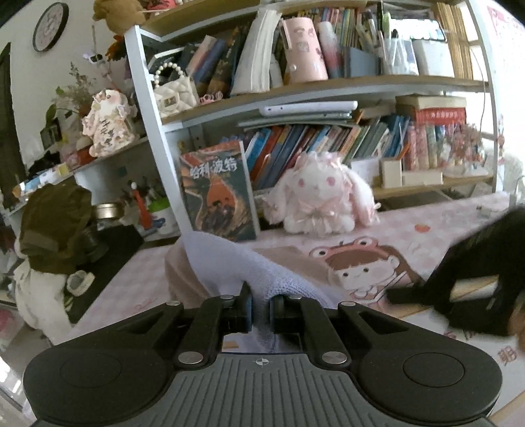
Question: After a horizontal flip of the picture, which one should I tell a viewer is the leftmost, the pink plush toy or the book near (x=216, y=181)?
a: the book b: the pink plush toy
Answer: b: the pink plush toy

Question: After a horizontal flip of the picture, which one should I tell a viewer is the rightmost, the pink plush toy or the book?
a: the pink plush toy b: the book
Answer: b: the book

